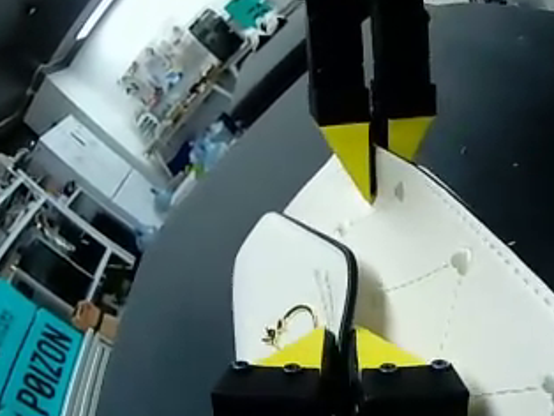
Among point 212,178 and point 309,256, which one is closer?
point 309,256

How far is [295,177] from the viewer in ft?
1.228

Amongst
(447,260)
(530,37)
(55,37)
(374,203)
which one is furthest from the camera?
(55,37)

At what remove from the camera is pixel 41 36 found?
157.15 inches

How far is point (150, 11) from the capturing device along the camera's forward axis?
436.6 cm

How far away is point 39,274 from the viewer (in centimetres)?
273.4

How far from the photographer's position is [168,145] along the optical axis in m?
4.790

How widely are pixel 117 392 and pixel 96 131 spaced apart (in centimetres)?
471.9

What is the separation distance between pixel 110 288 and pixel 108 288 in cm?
2.0

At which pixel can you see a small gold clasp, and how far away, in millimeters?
[279, 328], 158 millimeters

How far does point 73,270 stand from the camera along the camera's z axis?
3093 millimetres

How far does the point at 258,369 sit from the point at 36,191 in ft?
12.939

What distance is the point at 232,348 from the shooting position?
0.885 feet

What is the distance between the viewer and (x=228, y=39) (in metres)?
4.291

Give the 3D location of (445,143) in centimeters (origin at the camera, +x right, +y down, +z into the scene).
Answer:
(10.6, -4.1, 21.8)

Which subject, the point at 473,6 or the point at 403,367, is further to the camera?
the point at 473,6

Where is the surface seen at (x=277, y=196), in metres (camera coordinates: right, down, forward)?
(0.001, -0.012, 0.377)

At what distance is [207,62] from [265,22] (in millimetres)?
3029

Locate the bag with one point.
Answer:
(516, 326)
